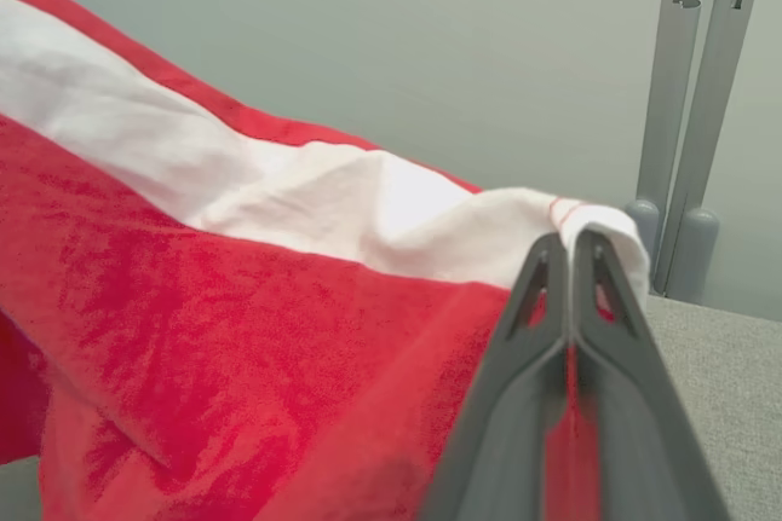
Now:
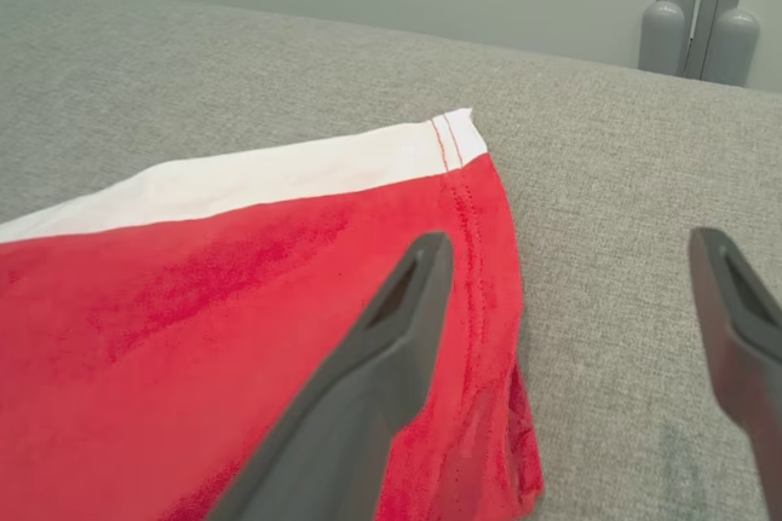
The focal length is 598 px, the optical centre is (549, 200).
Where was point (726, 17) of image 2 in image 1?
[692, 214]
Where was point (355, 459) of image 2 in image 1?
on the gripper
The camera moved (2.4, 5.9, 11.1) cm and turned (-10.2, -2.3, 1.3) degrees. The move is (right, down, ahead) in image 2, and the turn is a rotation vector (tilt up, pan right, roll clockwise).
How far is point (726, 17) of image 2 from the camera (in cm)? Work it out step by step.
Match in image 1: (692, 214)
Lens distortion: small
With the camera's turn undone = (692, 214) rotated by (10.2, 2.3, -1.3) degrees = (719, 103)
Parallax in y = 103 - 17 = 86 px
Pixels from centre = 103 - 200 = -97 px
Depth = (focal length * move down - pixels from centre * move ahead) / parallax = (598 * 5.9 - (-97) * 11.1) / 86 = (3528.2 - (-1076.7)) / 86 = 4604.9 / 86 = 53.5 cm
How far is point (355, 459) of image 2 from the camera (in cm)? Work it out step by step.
Match in image 1: it moves with the camera, so can't triangulate
Depth by eye ≈ 6.9 cm
